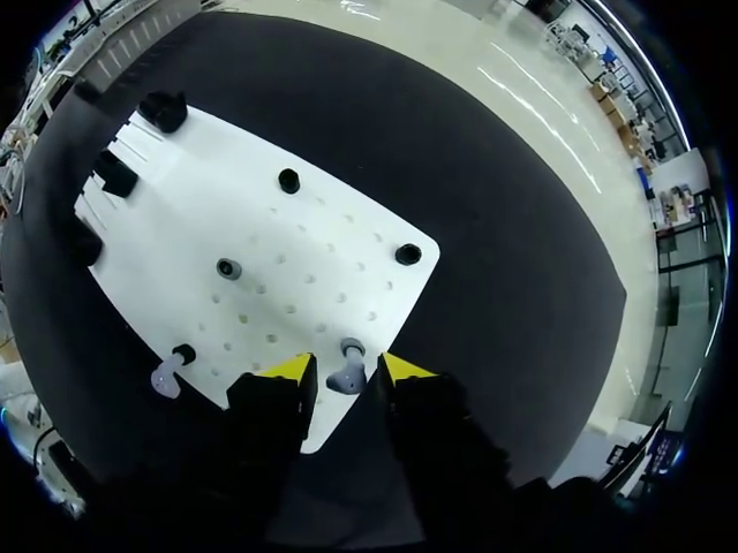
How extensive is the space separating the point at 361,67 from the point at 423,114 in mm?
75

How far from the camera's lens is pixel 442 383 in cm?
8.1

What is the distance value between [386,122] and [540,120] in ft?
0.603

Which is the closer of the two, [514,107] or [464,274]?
[464,274]

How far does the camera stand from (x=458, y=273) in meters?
0.152

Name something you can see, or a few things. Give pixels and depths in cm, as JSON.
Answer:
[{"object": "grey earbud", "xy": [352, 375], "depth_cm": 9.3}, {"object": "white board", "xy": [301, 249], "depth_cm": 13.5}, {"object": "black table", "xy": [520, 229], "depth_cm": 16.5}]

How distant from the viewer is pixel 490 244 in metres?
0.158

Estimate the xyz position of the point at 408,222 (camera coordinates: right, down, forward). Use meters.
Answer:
(0.034, -0.029, 0.150)

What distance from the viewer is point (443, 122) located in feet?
0.545

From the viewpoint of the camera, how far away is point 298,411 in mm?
70

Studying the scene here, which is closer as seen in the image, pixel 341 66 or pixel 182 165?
pixel 182 165

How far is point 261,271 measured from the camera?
0.427 feet

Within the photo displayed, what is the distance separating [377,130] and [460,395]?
16.8 centimetres

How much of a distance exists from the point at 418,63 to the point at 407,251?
204 mm

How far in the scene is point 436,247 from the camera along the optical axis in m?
0.147

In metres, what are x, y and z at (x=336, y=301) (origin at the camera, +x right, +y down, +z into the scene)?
(-0.010, 0.018, 0.134)

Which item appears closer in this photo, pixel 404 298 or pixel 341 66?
pixel 404 298

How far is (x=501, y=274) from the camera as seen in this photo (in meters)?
0.157
